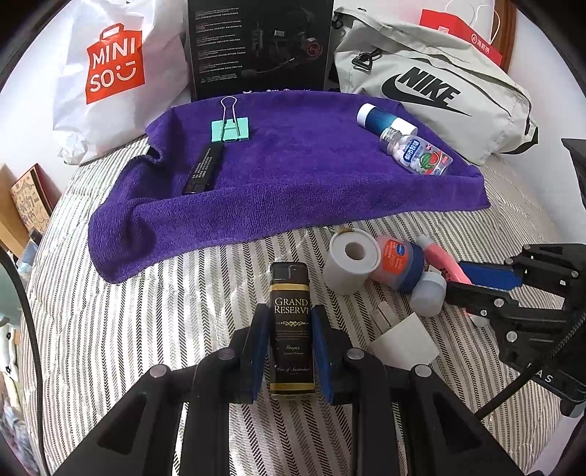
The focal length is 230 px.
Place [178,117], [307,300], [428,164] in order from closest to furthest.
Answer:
[307,300], [428,164], [178,117]

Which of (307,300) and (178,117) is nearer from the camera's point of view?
(307,300)

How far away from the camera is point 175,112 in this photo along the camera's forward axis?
0.218 metres

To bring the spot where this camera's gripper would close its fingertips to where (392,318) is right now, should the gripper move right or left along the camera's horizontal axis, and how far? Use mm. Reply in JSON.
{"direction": "right", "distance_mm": 55}

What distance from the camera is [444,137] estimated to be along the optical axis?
26.2 centimetres

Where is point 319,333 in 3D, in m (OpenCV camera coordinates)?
(0.013, 0.035, 0.095)

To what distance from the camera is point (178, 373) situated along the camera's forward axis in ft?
0.230

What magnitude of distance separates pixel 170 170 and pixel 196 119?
10.4 cm

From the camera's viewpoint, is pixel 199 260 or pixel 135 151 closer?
pixel 199 260

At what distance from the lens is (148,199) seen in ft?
0.415

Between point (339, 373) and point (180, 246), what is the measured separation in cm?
12.7

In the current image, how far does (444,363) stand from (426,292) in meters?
0.051

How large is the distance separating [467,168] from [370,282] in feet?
0.608

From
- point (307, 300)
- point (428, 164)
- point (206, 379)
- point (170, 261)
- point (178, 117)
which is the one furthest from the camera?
point (178, 117)

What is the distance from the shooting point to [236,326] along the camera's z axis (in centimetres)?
12.1

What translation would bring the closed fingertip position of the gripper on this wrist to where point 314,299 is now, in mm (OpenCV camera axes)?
(15, -8, 2)

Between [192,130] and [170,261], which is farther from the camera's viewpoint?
[192,130]

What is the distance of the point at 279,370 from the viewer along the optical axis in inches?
4.04

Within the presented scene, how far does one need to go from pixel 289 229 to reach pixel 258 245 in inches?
0.96

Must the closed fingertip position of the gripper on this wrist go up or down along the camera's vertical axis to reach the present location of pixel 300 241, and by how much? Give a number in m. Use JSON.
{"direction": "up", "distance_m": 0.044}

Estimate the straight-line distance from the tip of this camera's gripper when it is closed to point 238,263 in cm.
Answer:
4.5

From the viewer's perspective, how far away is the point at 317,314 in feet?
0.355

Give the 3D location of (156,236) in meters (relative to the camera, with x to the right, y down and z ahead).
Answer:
(-0.090, -0.012, 0.134)

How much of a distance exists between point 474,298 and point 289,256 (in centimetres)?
12.8

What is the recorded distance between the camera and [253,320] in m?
0.103

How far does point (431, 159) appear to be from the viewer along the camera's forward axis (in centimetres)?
17.6

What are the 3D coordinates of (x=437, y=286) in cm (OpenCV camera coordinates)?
(9.0, 1.9, 11.5)
